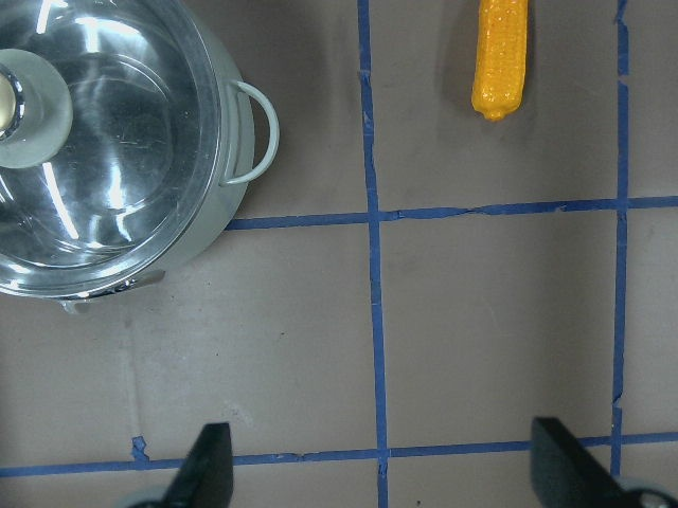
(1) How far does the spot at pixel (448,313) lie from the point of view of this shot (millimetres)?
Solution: 473 millimeters
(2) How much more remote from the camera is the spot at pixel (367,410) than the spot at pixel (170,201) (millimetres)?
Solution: 78 millimeters
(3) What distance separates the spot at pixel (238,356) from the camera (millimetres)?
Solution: 477 millimeters
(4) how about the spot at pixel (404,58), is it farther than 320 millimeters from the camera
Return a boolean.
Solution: true
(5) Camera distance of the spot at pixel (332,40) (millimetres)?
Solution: 443 millimeters
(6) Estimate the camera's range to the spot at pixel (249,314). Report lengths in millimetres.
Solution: 472 millimeters
